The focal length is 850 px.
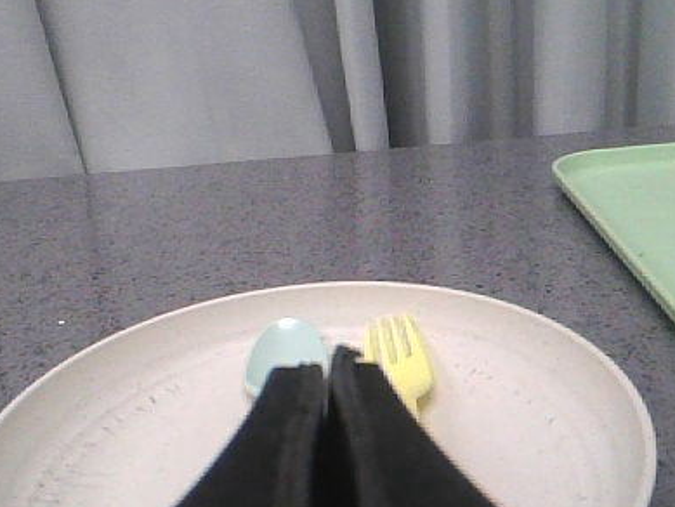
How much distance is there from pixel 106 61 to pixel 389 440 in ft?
1.914

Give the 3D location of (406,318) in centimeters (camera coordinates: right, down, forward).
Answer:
(2.8, 2.6, 33.9)

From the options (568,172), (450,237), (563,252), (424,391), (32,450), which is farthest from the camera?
(568,172)

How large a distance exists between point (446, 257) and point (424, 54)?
24.9 centimetres

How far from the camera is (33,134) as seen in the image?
640mm

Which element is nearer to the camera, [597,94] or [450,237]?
[450,237]

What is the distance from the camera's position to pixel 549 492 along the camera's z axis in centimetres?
25.5

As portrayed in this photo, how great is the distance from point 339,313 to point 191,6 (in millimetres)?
345

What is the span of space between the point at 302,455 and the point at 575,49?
593 millimetres

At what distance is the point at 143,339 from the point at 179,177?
0.312 metres

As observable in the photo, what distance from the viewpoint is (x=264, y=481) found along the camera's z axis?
0.083 metres

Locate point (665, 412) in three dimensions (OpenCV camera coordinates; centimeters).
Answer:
(11.2, 5.4, 29.6)

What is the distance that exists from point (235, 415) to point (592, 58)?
17.49 inches

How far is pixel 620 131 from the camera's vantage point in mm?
648

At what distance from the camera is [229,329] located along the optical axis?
0.344 meters

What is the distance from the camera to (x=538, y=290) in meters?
0.395

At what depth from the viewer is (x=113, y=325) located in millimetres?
399

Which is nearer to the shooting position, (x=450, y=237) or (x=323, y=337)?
(x=323, y=337)

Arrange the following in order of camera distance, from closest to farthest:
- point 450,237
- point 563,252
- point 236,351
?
point 236,351
point 563,252
point 450,237

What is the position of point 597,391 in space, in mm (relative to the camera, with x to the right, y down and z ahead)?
(82, 43, 272)

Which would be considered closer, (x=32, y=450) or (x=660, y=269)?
(x=32, y=450)

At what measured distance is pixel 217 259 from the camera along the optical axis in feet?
1.533

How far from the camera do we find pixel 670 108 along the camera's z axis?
2.162ft
